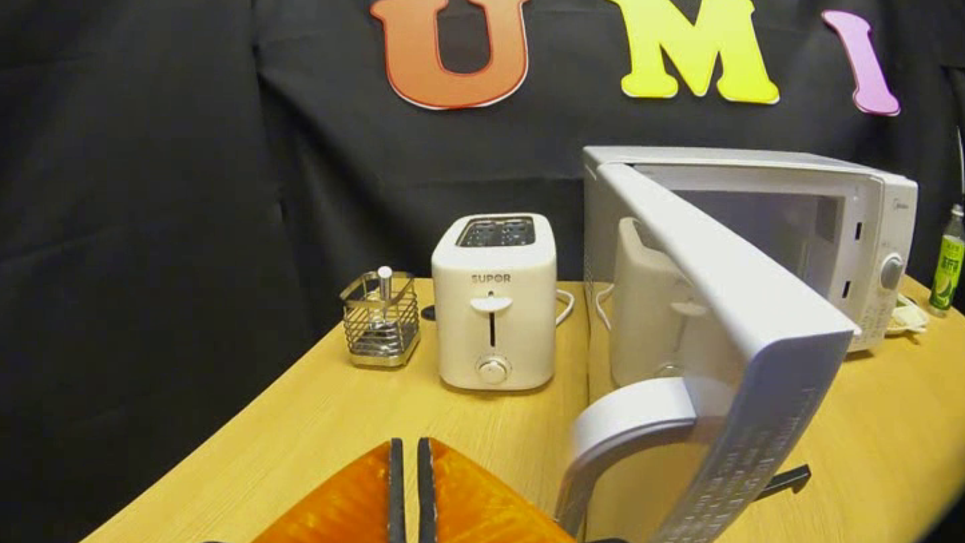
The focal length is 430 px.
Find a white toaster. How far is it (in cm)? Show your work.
Position in the image: (496, 253)
Opposite edges: (435, 301), (555, 301)
Size in pixels = 555 - 435 = 120 px
Real size ≈ 11.1 cm
Distance from the camera = focal length · real size / size in pixels = 430 · 11.1 / 120 = 39.8 cm
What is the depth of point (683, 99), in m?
0.625
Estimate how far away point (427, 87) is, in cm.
71.6
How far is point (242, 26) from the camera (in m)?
0.661
